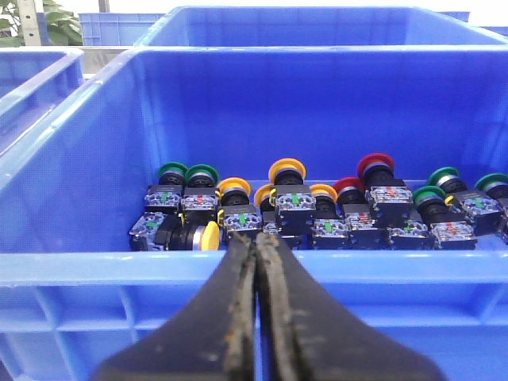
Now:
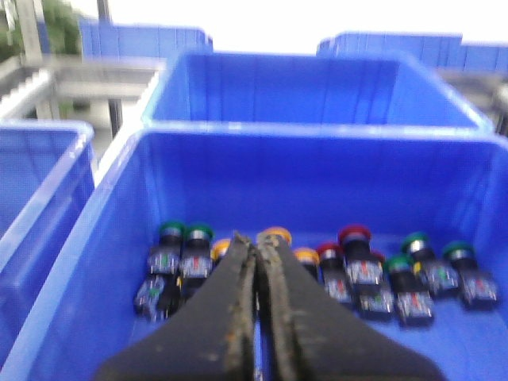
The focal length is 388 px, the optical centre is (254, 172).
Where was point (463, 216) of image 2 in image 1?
[495, 147]
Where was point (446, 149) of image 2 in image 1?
[475, 64]
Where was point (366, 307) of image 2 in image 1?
[394, 234]
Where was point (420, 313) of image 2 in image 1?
[458, 238]
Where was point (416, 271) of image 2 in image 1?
[448, 202]
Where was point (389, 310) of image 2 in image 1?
[421, 237]
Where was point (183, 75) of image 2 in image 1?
[183, 30]
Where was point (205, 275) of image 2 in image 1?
[210, 209]
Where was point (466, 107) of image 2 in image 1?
[491, 31]
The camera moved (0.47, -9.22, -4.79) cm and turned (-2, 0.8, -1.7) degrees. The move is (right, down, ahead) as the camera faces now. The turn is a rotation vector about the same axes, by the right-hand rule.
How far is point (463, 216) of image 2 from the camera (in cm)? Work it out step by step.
In image 1: (495, 147)
Lens distortion: small
With the camera's turn undone = (495, 147) rotated by (2, -0.8, 1.7) degrees = (489, 141)
Parallax in y = 141 − 216 = -75 px
Pixels from centre = 141 − 172 = -31 px
Depth = (focal length × move down − pixels from centre × move ahead) / parallax = (388 × (-9.22) − (-31) × (-4.79)) / (-75) = (-3577.36 − 148.49) / (-75) = -3725.85 / (-75) = 49.7 cm
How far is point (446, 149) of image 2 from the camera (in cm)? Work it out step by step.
In image 1: (475, 64)
Lens distortion: small
With the camera's turn undone = (475, 64) rotated by (2, -0.8, 1.7) degrees = (473, 57)
Parallax in y = 57 − 149 = -92 px
Pixels from centre = 57 − 172 = -115 px
Depth = (focal length × move down − pixels from centre × move ahead) / parallax = (388 × (-9.22) − (-115) × (-4.79)) / (-92) = (-3577.36 − 550.85) / (-92) = -4128.21 / (-92) = 44.9 cm
